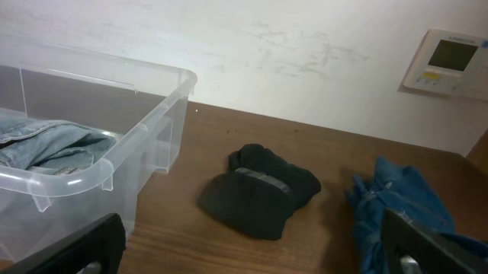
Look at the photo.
Q1. The black garment at pixel (252, 200) is how far from the blue garment at pixel (51, 147)? [centimetres]
A1. 27.9 cm

Q2. Is the black garment at pixel (252, 200) more than 21 cm in width?
A2. No

